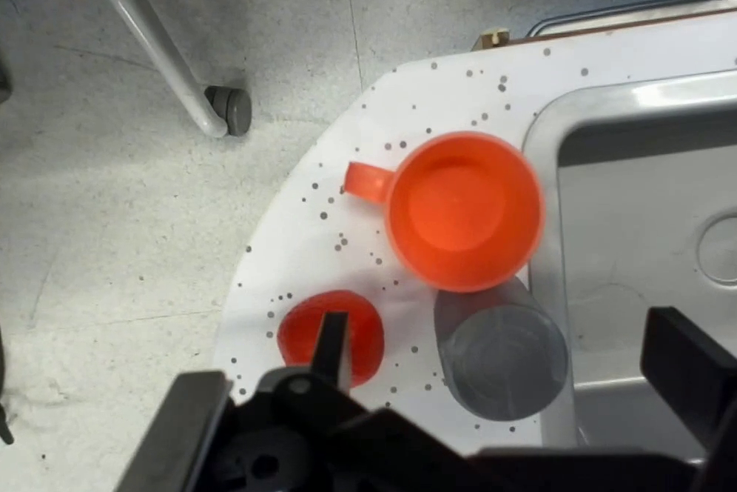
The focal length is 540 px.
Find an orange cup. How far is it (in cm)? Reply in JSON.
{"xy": [464, 211], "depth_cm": 23.3}
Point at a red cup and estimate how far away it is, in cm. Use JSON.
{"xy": [299, 336], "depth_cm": 21.9}
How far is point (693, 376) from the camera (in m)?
0.127
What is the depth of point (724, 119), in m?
0.286
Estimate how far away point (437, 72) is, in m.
0.224
